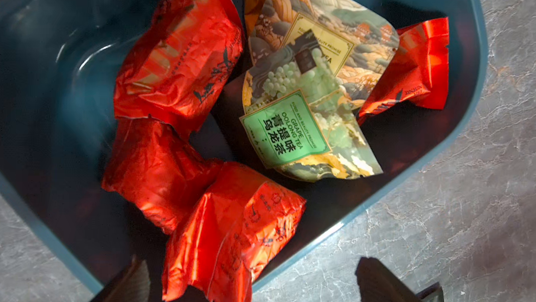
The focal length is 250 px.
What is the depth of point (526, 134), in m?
0.262
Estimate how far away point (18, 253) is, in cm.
16.8
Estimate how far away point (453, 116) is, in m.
0.157
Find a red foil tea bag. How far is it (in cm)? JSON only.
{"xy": [239, 226], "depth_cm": 11.7}
